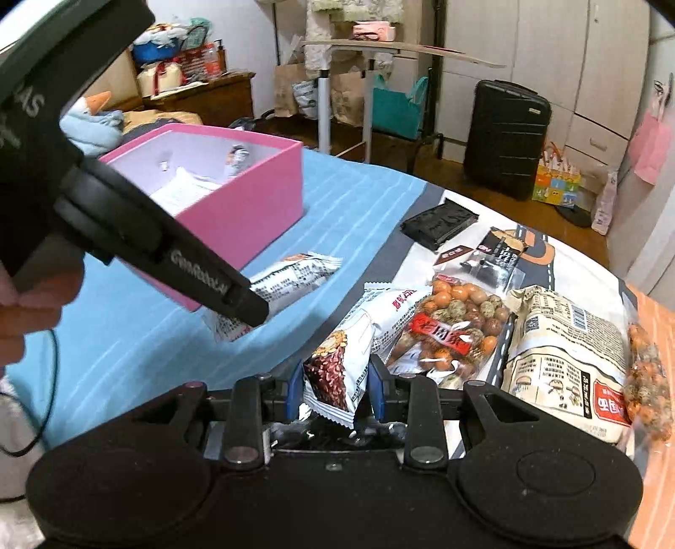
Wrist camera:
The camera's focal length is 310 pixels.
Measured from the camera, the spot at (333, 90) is 1351 millimetres away.
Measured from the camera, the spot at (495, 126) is 1118 millimetres away.
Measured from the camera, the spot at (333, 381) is 131 millimetres away.
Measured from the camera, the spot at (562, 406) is 171 millimetres away.
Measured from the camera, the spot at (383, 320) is 154 millimetres away.
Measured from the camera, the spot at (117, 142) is 721 millimetres away.
